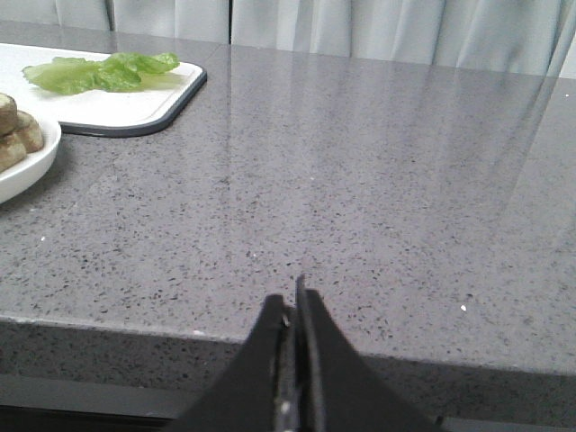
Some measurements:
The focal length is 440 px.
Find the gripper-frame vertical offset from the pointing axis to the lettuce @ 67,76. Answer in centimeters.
Up: 3.7 centimeters
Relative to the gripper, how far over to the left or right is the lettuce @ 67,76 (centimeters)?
Left: 21.7 centimeters
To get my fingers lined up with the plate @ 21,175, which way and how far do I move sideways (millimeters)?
Left: 161 millimeters
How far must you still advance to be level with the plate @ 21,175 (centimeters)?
15.5 centimeters
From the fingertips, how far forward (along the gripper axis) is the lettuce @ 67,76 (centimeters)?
34.9 centimeters
